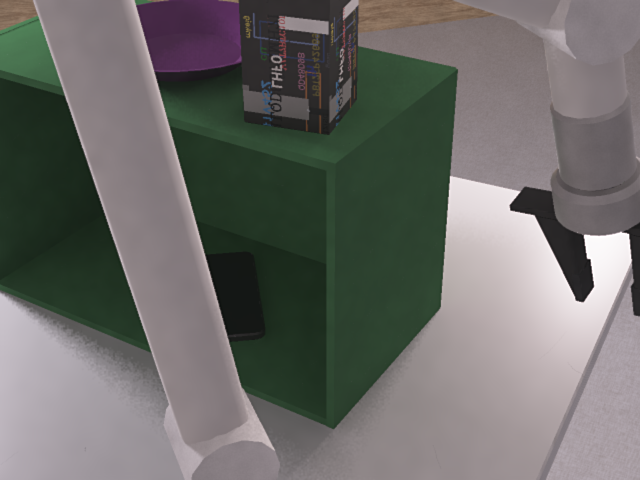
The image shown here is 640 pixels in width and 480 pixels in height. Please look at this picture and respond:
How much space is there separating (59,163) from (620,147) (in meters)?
0.62

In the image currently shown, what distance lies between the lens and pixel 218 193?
3.591 feet

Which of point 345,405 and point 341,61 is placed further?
point 345,405

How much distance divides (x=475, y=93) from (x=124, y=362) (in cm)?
263.3

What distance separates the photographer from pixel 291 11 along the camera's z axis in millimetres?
721

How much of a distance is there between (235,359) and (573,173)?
388mm

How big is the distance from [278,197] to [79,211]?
22.8cm

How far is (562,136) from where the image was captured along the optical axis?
0.65 meters

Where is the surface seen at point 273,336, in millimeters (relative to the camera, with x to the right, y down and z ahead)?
(-44, 90, 952)

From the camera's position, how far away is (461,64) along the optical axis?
3615 millimetres

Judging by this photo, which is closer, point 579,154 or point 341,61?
point 579,154

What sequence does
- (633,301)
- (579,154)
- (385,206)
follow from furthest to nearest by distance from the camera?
(385,206)
(633,301)
(579,154)

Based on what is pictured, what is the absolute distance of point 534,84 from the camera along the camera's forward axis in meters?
3.46

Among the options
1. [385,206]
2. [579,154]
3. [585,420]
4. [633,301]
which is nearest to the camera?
[579,154]

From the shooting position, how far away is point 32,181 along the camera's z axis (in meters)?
1.03

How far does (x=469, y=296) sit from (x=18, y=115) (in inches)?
18.88

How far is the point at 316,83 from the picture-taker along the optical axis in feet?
2.44

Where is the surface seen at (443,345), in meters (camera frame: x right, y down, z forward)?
(0.116, 0.099, 0.952)

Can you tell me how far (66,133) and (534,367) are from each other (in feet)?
1.74

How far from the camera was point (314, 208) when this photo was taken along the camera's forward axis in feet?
3.38

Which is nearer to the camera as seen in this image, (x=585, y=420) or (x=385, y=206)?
(x=385, y=206)

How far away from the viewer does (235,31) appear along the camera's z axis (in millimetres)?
927

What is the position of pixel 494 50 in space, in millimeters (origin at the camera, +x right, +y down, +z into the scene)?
(640, -695, 3729)
